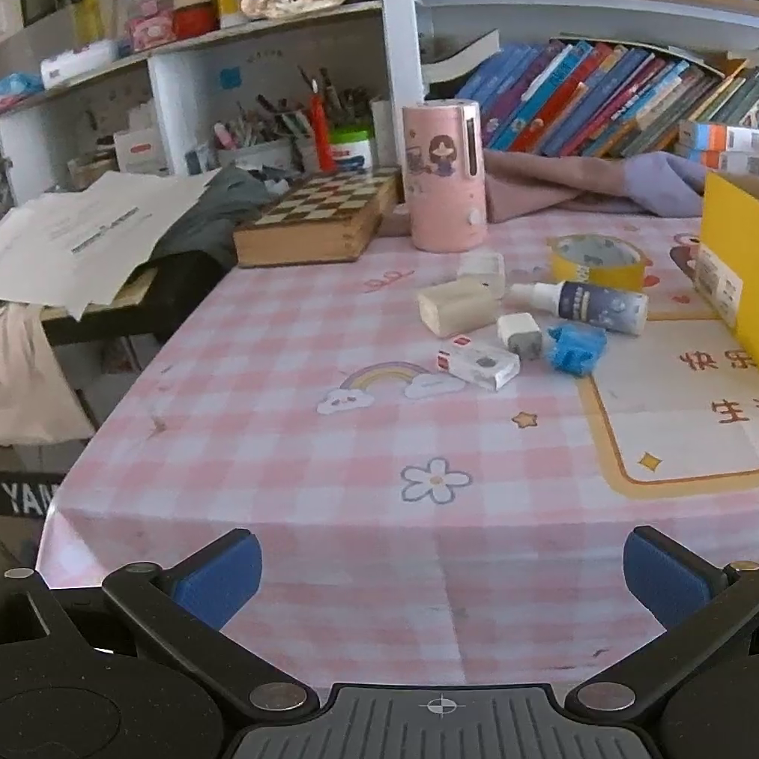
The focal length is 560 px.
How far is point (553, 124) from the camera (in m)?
0.768
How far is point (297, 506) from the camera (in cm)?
30.8
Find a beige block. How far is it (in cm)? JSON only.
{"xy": [459, 306], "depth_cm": 44.2}
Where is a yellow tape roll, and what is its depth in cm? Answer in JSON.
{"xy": [596, 260], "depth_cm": 47.4}
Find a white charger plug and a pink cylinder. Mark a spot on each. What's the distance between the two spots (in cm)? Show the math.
White charger plug: pixel (519, 335), depth ~ 40.2 cm
Pink cylinder: pixel (444, 175), depth ~ 54.8 cm
Offset across the image ~ 19.2 cm
Depth offset = 54.8 - 40.2 = 14.6 cm
Total distance = sqrt(offset across the image**2 + depth offset**2) = sqrt(19.2**2 + 14.6**2) = 24.1 cm
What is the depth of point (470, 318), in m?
0.447
